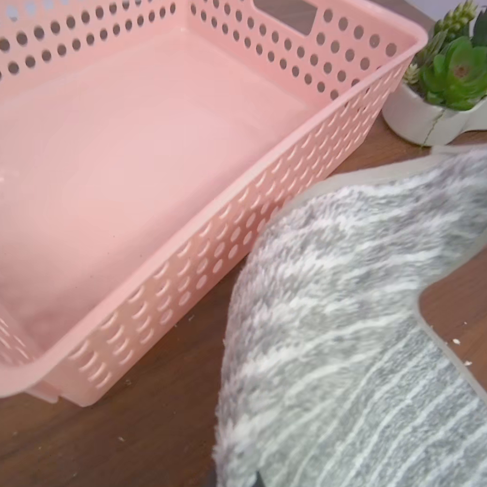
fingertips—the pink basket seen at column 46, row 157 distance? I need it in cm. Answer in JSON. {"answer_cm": 24.6}
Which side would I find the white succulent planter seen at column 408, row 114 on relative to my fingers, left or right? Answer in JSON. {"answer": "right"}
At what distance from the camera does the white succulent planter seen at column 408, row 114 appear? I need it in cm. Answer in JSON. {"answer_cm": 27.9}
